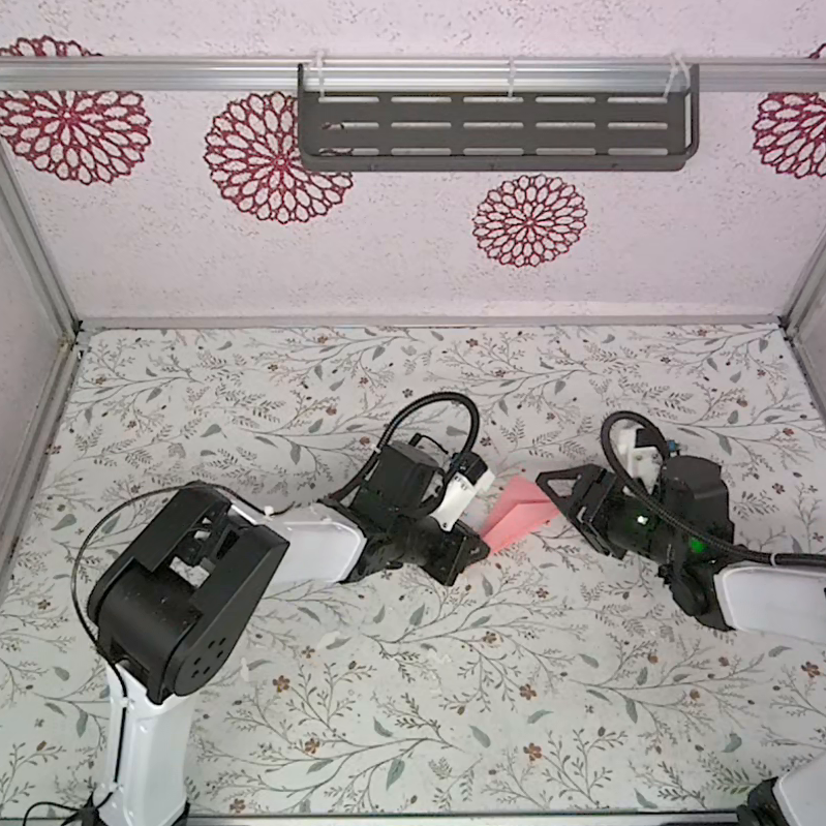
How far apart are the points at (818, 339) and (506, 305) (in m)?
0.51
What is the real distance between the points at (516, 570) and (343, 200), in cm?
57.3
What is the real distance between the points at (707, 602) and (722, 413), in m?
0.49
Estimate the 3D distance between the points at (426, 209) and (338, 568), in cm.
61.3
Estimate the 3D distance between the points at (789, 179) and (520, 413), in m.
0.50
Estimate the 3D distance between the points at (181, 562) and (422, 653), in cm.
40.7
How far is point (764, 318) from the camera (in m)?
1.28
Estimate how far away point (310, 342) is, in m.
1.22
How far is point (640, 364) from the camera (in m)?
1.19
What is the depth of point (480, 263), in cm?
121.1
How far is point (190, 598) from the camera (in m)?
0.54
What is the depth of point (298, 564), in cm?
64.1
